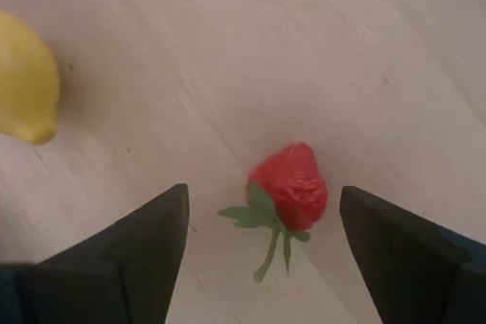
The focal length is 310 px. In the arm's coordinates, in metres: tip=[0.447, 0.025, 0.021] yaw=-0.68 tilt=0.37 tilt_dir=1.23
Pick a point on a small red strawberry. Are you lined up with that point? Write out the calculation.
Small red strawberry: pixel (289, 186)
Going straight down, the gripper lands at: (271, 202)
Offset right in the image ≈ 0.006 m
Offset up in the image ≈ 0.005 m
Image right, in the arm's axes = (cos(yaw), sin(yaw)) = (cos(-0.68), sin(-0.68)) = (0.778, -0.629)
Image up, in the arm's axes = (-sin(yaw), cos(yaw)) = (0.629, 0.778)
Move = offset right × image right + offset up × image up = 0.006 × (0.778, -0.629) + 0.005 × (0.629, 0.778) = (0.008, 0.000) m
New position = tip + move = (0.447, 0.025) + (0.008, 0.000) = (0.455, 0.025) m
Distance to move = √(0.008² + 0.000²) = 0.008 m
Lined up (within 0.02 m)? 0.008 < 0.02, so yes
